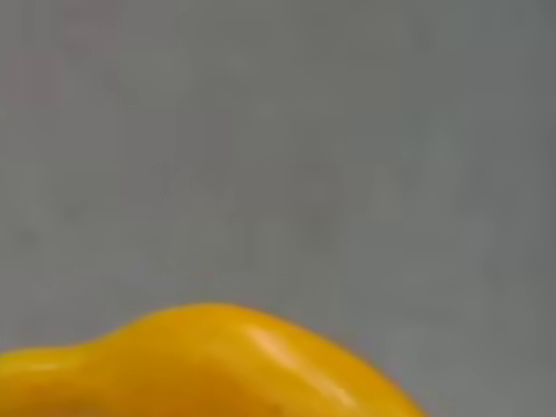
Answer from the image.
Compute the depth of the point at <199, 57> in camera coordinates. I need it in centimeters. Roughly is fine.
55

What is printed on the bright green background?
Nothing; the background is plain grey.

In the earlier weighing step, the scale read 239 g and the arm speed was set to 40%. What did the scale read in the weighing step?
239 g

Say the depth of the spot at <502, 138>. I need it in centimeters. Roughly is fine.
65

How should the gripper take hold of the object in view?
Close on it gently and evenly, since its smooth, curved surface could slip.

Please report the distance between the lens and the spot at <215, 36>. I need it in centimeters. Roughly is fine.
55

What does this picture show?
A smooth, shiny yellow-orange object with a curved outline is partly visible along the bottom, against a plain grey background.

